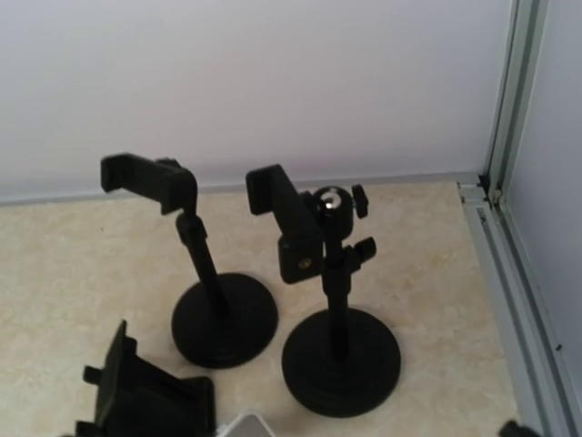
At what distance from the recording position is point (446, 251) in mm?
513

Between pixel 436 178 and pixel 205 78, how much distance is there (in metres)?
0.33

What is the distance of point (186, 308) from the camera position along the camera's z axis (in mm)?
485

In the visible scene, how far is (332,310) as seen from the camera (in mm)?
364

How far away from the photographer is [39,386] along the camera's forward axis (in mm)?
443

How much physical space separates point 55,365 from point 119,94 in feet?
1.12

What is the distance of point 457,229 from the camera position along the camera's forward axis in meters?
0.53

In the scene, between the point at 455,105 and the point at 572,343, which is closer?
the point at 572,343

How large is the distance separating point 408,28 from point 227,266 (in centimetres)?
34.3

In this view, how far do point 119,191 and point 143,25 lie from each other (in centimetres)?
25.9

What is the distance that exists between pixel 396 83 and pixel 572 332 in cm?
34.4

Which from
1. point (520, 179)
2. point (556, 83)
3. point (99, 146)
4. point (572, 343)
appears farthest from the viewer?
point (99, 146)

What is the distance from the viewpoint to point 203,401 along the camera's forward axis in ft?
1.32

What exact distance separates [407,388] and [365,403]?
0.152ft

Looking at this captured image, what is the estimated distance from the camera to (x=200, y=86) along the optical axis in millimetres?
562

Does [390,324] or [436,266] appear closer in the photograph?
[390,324]

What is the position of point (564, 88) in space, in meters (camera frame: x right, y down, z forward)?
(0.285, -0.133, 0.424)

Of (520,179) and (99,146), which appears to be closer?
(520,179)

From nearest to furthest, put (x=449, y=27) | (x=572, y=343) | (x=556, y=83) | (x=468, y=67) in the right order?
(x=572, y=343) < (x=556, y=83) < (x=449, y=27) < (x=468, y=67)

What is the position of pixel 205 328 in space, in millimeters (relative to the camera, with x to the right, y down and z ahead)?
(-83, 111, 461)

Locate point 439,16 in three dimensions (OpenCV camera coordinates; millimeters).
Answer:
(172, -226, 482)

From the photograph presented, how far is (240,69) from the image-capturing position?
0.54 metres

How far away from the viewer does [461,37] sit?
0.50 meters
